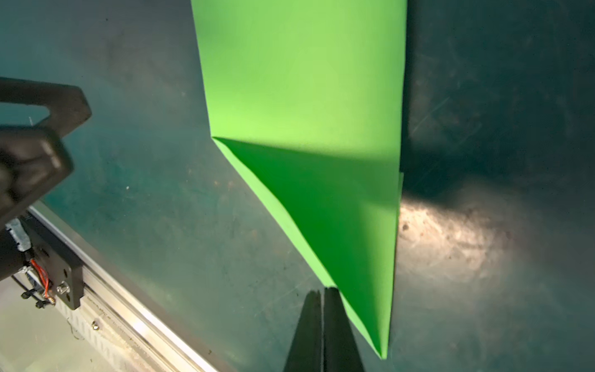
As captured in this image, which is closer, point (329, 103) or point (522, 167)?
point (522, 167)

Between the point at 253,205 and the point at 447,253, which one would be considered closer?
the point at 447,253

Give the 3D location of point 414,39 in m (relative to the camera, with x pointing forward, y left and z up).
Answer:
(0.096, -0.043, 0.051)

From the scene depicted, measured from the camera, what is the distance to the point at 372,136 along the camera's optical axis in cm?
11.7

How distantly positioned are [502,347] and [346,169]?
3.84 inches

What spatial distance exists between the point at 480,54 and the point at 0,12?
0.35 meters

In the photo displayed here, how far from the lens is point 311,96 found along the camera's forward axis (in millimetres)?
123

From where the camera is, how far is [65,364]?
0.45m

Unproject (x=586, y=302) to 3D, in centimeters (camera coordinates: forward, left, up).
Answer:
(10.2, -10.6, -4.0)

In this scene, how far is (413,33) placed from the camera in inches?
3.75

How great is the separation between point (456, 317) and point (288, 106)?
117mm

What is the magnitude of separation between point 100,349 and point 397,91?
41.6cm

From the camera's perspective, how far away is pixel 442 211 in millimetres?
115

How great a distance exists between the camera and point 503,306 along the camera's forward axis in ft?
0.39

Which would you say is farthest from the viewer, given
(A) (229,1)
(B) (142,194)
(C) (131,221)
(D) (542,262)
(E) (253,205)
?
(C) (131,221)

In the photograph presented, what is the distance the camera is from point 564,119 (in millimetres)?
84

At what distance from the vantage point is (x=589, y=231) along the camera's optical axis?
0.306ft

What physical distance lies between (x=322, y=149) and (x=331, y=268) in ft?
0.19

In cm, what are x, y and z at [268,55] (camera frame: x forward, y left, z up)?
(12.6, 1.3, 5.7)

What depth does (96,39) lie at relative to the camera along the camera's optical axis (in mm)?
182

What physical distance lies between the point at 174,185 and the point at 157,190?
20mm

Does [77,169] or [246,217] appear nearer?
[246,217]

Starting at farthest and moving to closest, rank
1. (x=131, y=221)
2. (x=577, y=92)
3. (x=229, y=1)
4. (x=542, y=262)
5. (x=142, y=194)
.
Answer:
1. (x=131, y=221)
2. (x=142, y=194)
3. (x=229, y=1)
4. (x=542, y=262)
5. (x=577, y=92)
